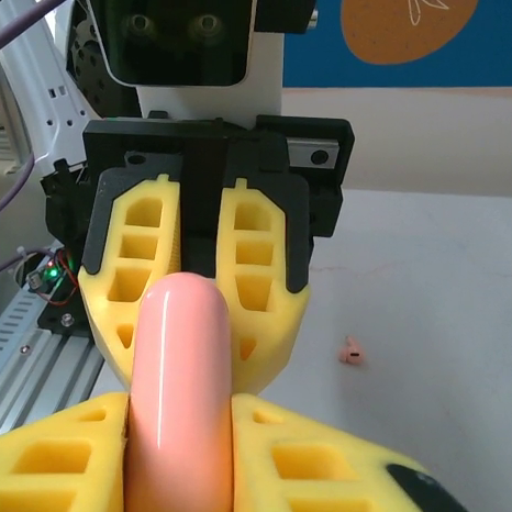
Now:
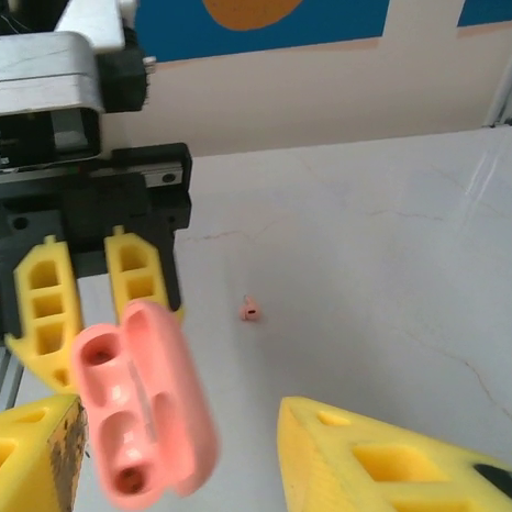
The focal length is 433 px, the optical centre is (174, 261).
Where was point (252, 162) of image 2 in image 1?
[365, 200]
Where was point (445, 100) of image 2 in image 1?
out of view
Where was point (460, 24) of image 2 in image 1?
out of view
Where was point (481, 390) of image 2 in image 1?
out of view
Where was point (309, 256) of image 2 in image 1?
[424, 308]
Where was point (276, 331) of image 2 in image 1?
[380, 381]
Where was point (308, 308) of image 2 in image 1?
[420, 364]
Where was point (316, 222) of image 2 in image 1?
[436, 273]
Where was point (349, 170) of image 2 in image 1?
[478, 225]
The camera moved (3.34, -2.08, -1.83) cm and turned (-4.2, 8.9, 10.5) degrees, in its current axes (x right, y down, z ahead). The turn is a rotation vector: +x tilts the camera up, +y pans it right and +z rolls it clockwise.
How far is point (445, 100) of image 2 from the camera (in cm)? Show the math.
In image 1: out of view, so can't triangulate
Depth by eye ≈ 71.1 cm
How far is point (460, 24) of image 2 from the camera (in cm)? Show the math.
In image 1: out of view, so can't triangulate
Depth by eye ≈ 63.1 cm
